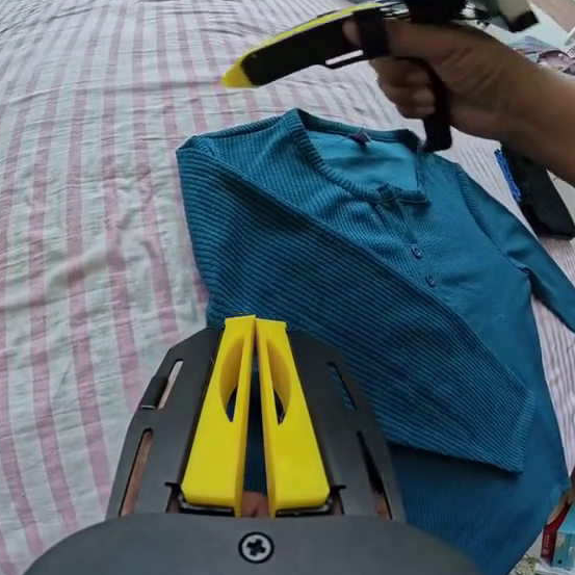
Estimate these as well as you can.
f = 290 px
The range from the camera to pixel 444,473 is 254 mm.
The z-distance from the camera to pixel 36,186 is 211 mm.
As the crow flies, pixel 75,106 to pixel 36,186 is 131 mm.
From the viewpoint of this photo, pixel 488,332 is 354 mm away.
The distance from the camera to pixel 329,177 comes out to 328 mm.
